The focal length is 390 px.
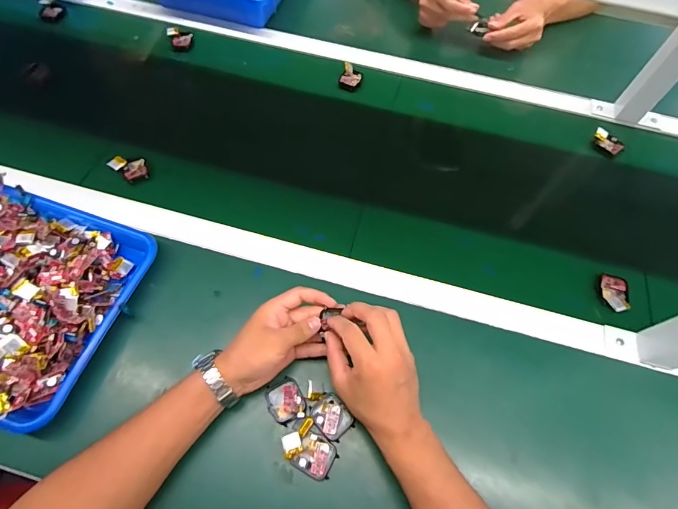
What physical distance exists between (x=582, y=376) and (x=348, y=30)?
71.2cm

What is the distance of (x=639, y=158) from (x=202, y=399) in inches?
31.32

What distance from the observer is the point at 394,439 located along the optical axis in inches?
14.76

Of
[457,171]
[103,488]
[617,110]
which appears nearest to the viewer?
[103,488]

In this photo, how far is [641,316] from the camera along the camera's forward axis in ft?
1.665

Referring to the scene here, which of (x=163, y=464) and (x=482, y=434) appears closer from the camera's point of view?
(x=163, y=464)

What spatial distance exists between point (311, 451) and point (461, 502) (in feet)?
0.507

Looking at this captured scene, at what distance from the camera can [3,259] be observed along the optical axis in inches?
17.93

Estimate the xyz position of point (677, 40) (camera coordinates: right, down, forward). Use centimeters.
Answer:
(48.7, -30.8, 56.6)

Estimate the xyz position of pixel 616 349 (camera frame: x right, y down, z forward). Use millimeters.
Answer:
(342, 117, 485)

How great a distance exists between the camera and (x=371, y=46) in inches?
29.76

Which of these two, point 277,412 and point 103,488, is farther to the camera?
point 277,412

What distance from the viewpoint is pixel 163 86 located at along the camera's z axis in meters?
1.128

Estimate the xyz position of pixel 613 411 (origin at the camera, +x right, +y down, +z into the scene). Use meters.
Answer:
(0.316, 0.181, 0.452)

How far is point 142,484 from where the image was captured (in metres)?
0.376

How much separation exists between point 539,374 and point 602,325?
0.111 metres

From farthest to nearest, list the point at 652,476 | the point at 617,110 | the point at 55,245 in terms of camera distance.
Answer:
1. the point at 617,110
2. the point at 55,245
3. the point at 652,476

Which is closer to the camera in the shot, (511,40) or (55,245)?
(55,245)

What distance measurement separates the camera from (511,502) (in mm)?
410

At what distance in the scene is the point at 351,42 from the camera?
75.3cm

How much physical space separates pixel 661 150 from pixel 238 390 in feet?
2.541

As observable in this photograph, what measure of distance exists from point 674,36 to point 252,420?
777 millimetres

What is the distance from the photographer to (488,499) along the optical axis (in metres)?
0.410
